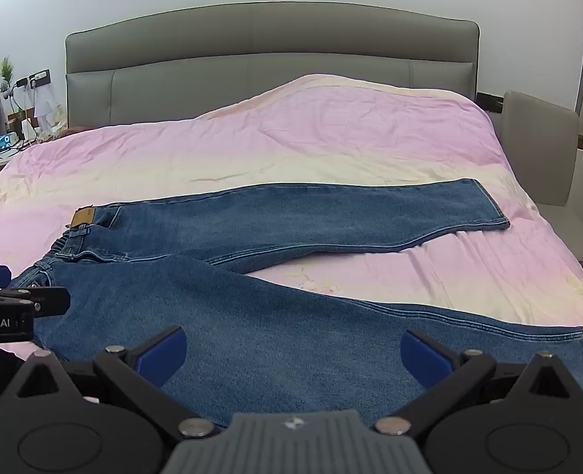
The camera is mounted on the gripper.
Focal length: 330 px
Q1. How far is pixel x=206, y=395 from where the picture was taken? In inches, please. Leave out the unit.
A1. 13

Q2. In this picture, how far from the camera is pixel x=259, y=402? In inches, please. Leave out the unit.
A2. 13

Q3. Check whether pixel x=153, y=70 lies at a greater depth than pixel x=236, y=442. Write 1 for yes and 0 for no.
A3. 1

Q4. what is distance of pixel x=318, y=28 to the camera
In inches, please. Leave out the unit.
A4. 45

Q5. Need the closer of pixel x=499, y=199 and pixel x=225, y=75 to the camera.
A5. pixel x=499, y=199

Q6. Estimate the true distance between pixel x=236, y=442 and pixel x=318, y=28. In inches, please. Leave out the unit.
A6. 55

